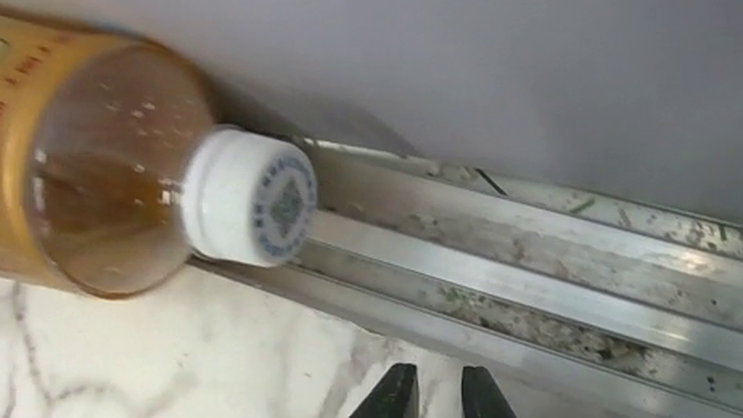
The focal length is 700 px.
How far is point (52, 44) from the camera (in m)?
0.153
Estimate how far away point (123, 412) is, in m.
0.205
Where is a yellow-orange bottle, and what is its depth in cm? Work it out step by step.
Location: (5, 145)
Opposite edges: (10, 275), (60, 29)
Span in pixels = √((60 - 10)² + (275 - 29)²) = 251 px
Physical span ≈ 5.7 cm
Depth = focal length × physical span / span in pixels = 700 × 5.7 / 251 = 15.9 cm
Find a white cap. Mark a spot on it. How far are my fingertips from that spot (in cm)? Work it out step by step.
Where the fingertips would meet: at (436, 380), depth ≈ 14.9 cm
White cap: at (248, 201), depth ≈ 14.8 cm
Forward = object depth - fingertip depth = 14.8 - 14.9 = -0.1 cm
Right of the fingertips ≈ -4.0 cm
Down from the fingertips ≈ -3.8 cm
Total distance = √(forward² + right² + down²) = √((-0.1)² + (-4.0)² + (-3.8)²) = 5.5 cm
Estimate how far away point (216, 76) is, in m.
0.168
